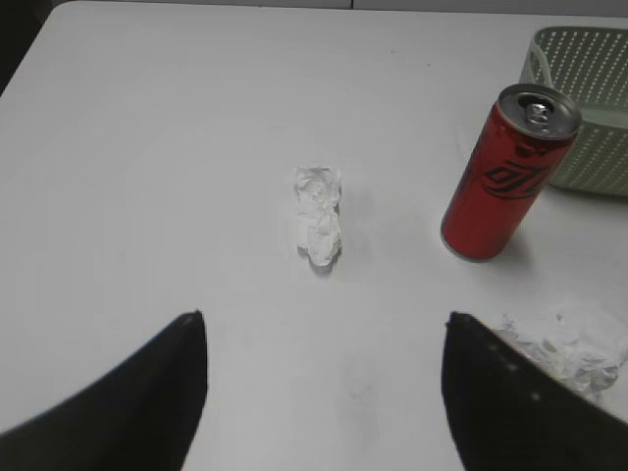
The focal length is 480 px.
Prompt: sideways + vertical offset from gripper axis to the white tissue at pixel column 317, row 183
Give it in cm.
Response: Left: 0.1 centimeters / down: 5.0 centimeters.

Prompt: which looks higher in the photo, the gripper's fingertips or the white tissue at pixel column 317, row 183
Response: The white tissue at pixel column 317, row 183.

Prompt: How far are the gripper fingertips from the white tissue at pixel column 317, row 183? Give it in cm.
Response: About 31.0 centimeters.

